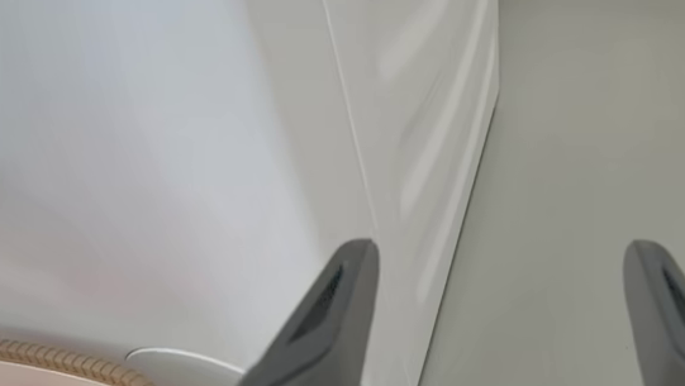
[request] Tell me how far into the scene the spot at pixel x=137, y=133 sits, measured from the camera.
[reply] 10.0 in
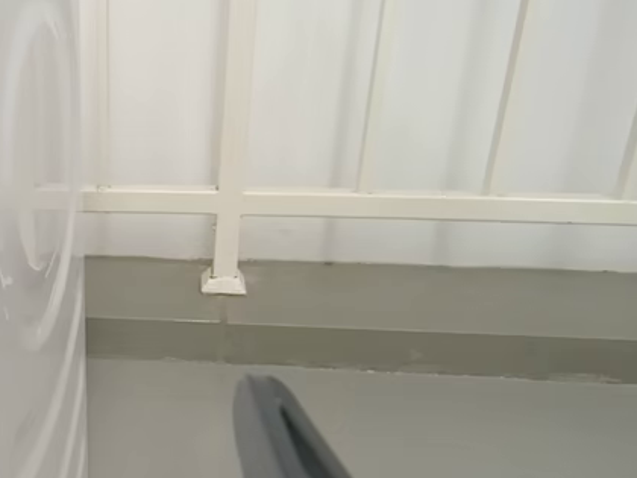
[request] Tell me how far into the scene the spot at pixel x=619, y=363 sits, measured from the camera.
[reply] 51.2 in
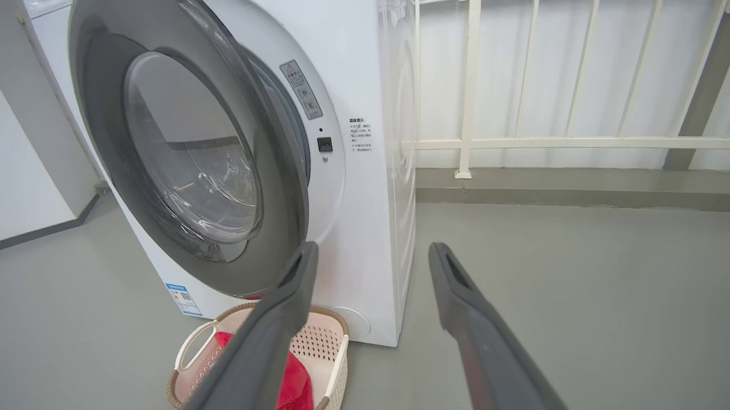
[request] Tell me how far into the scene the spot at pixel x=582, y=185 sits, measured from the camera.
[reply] 44.2 in
